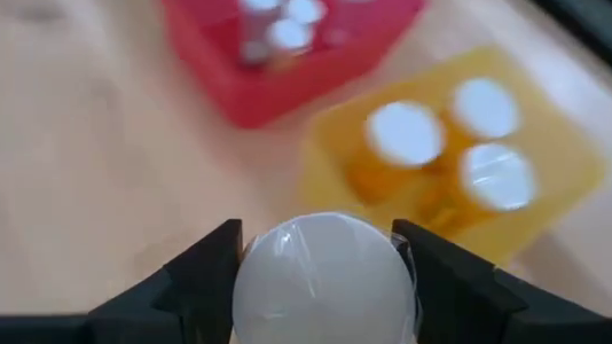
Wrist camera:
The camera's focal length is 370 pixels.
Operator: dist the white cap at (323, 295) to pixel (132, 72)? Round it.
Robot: about 0.26 metres
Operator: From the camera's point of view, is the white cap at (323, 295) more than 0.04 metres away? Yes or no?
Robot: yes
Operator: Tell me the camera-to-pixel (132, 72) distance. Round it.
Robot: about 0.28 metres
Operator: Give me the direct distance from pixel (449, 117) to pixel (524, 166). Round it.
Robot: about 0.06 metres
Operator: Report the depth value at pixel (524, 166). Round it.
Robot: about 0.24 metres
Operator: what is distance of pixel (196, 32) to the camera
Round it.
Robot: about 0.24 metres
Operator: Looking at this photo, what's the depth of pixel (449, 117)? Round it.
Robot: about 0.26 metres
